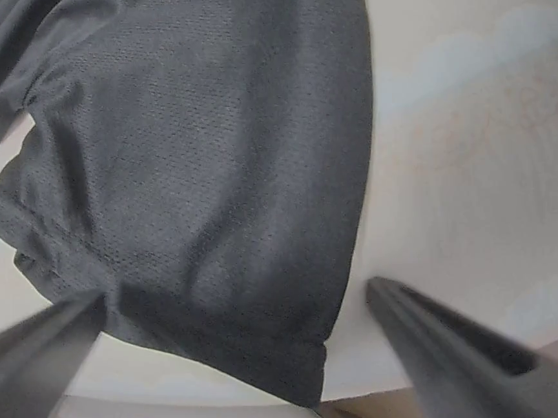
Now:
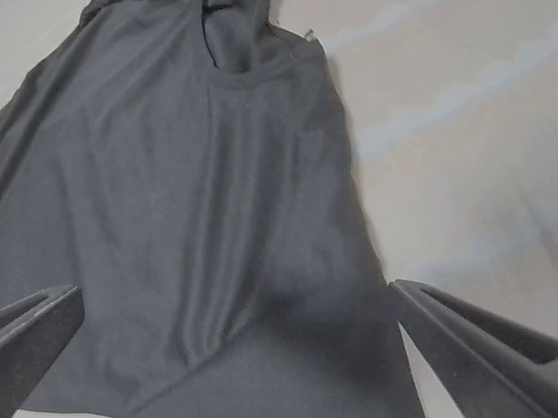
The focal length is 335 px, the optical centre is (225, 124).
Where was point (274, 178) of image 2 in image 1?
out of view
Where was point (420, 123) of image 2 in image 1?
out of view
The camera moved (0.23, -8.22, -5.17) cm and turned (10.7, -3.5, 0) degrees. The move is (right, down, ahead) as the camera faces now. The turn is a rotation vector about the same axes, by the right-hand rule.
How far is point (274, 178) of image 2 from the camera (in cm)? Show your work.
In image 1: out of view, so can't triangulate
Estimated depth ≈ 18.2 cm
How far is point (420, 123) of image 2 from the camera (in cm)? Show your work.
In image 1: out of view, so can't triangulate
Estimated depth ≈ 16.6 cm
